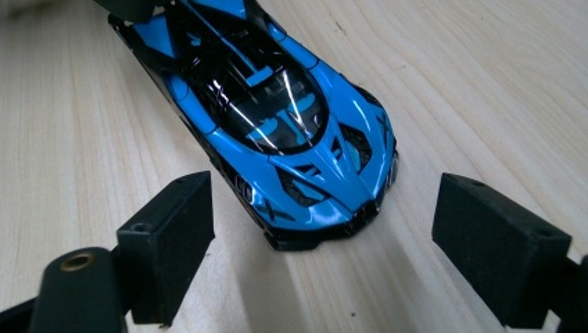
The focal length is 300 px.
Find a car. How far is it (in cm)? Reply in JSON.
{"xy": [290, 128], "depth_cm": 11.8}
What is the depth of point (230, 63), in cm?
12.8
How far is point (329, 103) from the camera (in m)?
0.12
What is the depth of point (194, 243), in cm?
7.9
